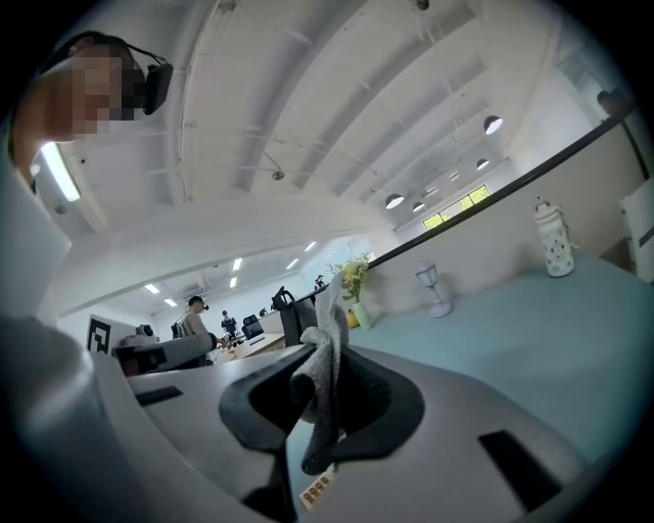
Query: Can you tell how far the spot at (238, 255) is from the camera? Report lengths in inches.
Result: 98.7 inches
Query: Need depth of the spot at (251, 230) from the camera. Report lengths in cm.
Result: 277.0 centimetres
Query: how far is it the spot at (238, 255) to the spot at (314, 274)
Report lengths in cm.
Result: 327.8 centimetres
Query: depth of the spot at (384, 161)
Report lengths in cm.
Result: 395.9 centimetres
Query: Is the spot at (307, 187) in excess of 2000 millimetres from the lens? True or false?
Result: true
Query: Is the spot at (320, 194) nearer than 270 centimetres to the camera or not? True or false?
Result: false
